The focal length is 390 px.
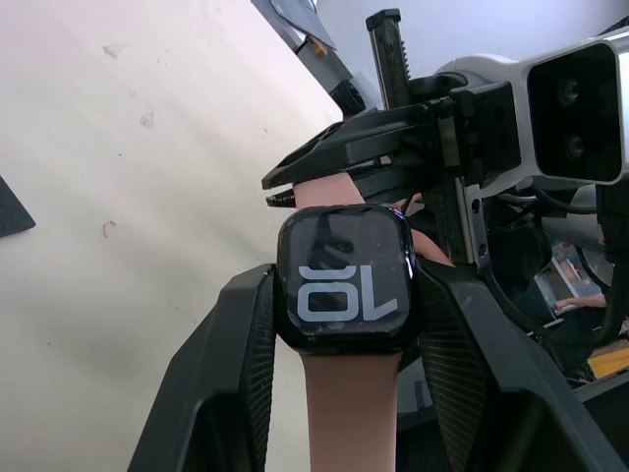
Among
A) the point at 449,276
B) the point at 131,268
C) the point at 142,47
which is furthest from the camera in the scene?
the point at 142,47

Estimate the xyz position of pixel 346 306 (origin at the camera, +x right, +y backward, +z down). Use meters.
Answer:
(0.007, -0.086, 0.015)

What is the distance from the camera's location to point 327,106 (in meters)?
0.604

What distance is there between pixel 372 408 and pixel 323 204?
6.8cm

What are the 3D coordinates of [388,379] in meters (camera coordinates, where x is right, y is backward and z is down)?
(0.017, -0.087, 0.032)

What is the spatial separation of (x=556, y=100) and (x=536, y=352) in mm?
117

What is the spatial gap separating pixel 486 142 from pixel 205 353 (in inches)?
5.45

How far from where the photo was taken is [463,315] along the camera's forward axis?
0.067m

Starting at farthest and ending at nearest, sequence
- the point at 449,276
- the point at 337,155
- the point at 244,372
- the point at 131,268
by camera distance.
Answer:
the point at 131,268, the point at 337,155, the point at 449,276, the point at 244,372

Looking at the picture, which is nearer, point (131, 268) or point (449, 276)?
point (449, 276)

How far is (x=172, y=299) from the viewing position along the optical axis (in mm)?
206

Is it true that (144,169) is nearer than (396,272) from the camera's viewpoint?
No

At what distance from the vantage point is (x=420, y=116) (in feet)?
0.503

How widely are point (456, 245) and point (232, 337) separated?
0.450 ft

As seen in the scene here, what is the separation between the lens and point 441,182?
165 millimetres

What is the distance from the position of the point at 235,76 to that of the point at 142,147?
19.6cm

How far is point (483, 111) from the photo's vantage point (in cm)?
15.1

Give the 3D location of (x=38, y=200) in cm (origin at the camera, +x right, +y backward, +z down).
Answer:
(-13.0, -18.0, -1.7)

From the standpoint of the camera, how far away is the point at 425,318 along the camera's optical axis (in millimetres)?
86

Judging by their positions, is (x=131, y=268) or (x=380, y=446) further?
(x=131, y=268)

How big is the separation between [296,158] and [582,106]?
0.328 ft

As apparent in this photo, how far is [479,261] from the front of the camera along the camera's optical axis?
0.174m

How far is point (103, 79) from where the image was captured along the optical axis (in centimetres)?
25.6
